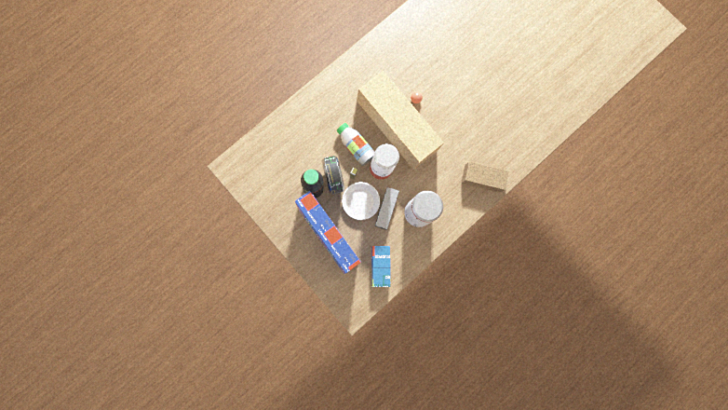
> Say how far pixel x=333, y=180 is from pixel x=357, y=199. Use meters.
0.10
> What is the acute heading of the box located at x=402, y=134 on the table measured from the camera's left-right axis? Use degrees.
51
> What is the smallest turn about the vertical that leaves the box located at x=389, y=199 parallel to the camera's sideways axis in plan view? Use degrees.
72
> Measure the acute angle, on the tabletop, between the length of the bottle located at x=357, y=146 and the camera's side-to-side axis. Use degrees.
50
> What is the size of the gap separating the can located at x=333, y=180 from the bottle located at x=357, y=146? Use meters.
0.04
